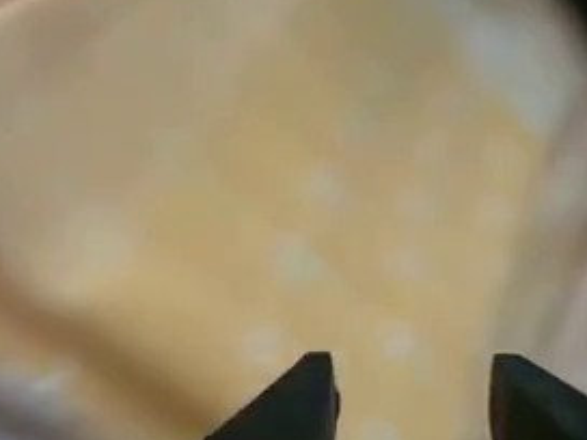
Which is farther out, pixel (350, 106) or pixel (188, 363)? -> pixel (350, 106)
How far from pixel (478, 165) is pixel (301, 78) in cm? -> 9 centimetres
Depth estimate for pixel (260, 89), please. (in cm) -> 22 centimetres
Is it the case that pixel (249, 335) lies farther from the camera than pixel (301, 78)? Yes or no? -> no
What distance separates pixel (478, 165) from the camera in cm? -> 28 centimetres
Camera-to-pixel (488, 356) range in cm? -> 25 centimetres
